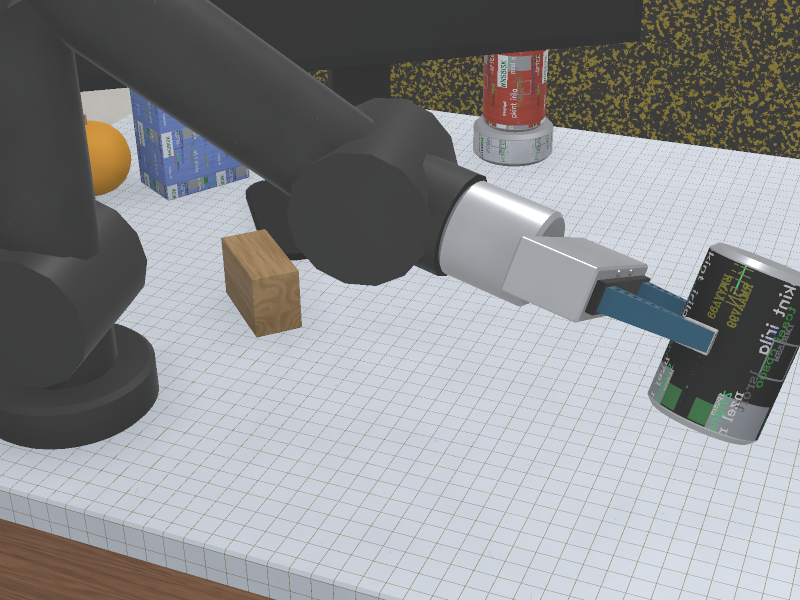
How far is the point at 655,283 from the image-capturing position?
107.1 cm

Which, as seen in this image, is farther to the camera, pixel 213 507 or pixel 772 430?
pixel 772 430

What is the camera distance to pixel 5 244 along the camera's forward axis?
0.82 m

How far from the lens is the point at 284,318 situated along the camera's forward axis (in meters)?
1.00

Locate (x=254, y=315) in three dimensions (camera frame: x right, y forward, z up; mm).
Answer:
(-116, 989, -12)

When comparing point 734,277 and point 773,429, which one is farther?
point 773,429

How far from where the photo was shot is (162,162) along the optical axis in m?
1.22

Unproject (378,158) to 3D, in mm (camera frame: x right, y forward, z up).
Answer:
(-14, 804, 92)

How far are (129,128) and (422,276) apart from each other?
496 millimetres

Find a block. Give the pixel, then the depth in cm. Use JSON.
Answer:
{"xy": [262, 282], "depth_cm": 97.8}

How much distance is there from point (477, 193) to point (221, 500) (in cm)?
26.4

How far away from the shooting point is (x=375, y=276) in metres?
0.85

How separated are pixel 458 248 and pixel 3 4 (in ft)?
1.04

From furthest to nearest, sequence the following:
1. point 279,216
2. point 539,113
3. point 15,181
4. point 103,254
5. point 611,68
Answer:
point 611,68 > point 539,113 > point 279,216 > point 103,254 > point 15,181

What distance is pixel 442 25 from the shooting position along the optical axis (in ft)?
3.71

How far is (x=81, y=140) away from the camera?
0.81m

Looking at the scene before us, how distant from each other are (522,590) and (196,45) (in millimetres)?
389

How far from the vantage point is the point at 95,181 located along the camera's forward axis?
47.84 inches
